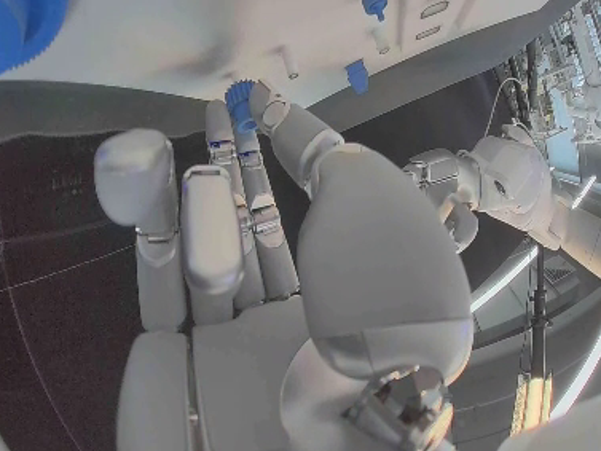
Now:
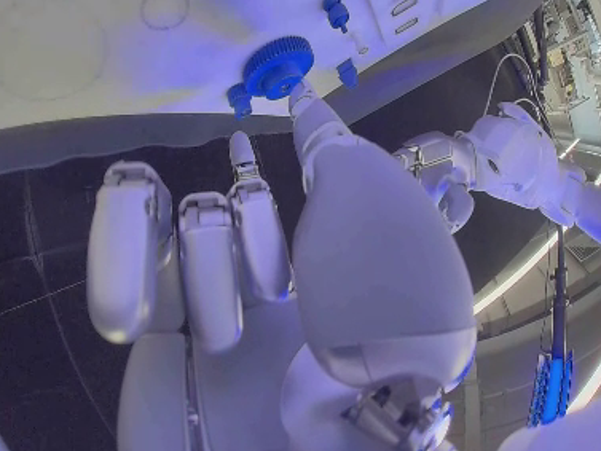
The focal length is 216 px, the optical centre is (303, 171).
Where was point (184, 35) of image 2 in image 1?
out of view
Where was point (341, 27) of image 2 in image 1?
[378, 14]
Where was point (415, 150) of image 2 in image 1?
[422, 167]
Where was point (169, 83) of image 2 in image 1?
[153, 47]
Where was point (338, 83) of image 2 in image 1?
[345, 85]
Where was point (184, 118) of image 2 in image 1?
[165, 100]
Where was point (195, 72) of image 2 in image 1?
[187, 37]
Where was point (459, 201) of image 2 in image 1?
[465, 221]
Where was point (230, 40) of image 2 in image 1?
[240, 1]
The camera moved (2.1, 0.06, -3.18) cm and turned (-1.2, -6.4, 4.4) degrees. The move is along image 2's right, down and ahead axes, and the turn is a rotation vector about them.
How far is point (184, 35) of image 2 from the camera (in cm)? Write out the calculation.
Match in image 1: out of view, so can't triangulate
Depth ≈ 10.0 cm
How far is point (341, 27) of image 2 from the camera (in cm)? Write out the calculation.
Match in image 1: (378, 14)
Lens distortion: too large to triangulate
Depth ≈ 12.9 cm
